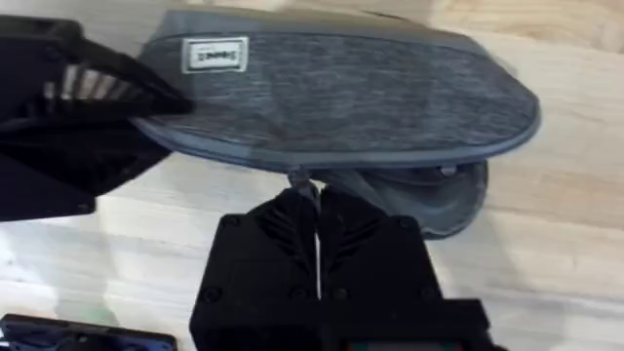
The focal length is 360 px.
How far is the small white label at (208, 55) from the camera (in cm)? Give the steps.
Real size ≈ 3.9 cm
Endpoints: (183, 56), (248, 54)
Apparent size = √((248 − 183)² + (56 − 54)²) = 65 px
Depth = focal length × real size ÷ apparent size = 360 × 3.9 ÷ 65 = 21.6 cm
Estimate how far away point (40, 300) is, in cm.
39.3
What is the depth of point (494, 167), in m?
0.279
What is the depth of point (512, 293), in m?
0.352
